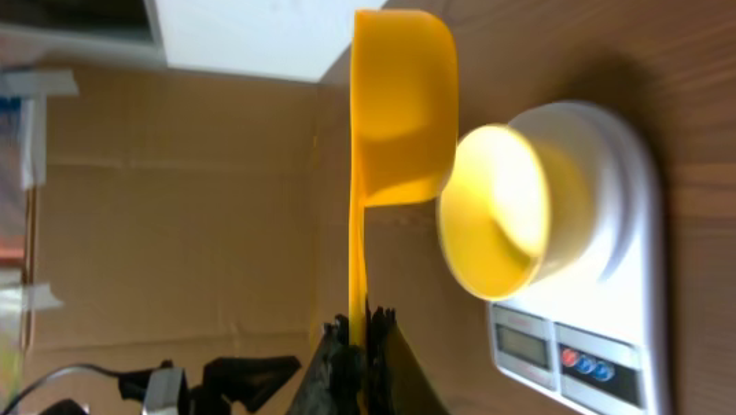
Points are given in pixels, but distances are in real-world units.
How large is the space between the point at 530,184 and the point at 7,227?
999 millimetres

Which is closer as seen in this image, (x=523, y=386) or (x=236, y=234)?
(x=523, y=386)

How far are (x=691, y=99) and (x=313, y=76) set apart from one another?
0.888 metres

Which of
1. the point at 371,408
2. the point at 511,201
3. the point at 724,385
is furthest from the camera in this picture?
the point at 511,201

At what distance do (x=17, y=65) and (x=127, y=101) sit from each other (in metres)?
0.215

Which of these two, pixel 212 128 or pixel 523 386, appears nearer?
pixel 523 386

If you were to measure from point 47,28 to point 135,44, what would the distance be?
169 millimetres

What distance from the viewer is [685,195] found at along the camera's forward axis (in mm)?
269

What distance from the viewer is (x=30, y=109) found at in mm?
875

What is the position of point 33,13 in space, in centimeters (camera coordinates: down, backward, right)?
(-40.1, -87.3, -69.1)

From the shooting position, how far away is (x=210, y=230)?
0.996 meters

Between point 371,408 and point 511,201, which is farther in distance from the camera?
point 511,201

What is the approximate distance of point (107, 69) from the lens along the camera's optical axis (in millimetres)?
926

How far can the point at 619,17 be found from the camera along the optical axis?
30.9 cm

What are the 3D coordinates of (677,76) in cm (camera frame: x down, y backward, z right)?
(-7.9, -27.2, 18.7)

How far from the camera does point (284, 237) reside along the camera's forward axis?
3.475ft

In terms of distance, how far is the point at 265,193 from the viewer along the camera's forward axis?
3.428 ft

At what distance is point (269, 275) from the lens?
104.3cm

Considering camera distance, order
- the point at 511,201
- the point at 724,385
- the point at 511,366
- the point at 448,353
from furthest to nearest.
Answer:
1. the point at 448,353
2. the point at 511,366
3. the point at 511,201
4. the point at 724,385

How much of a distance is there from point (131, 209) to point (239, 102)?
13.33 inches

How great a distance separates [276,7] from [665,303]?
674mm

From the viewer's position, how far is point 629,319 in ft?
0.913

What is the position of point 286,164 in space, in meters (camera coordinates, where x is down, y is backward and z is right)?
(-0.104, -1.065, -0.197)
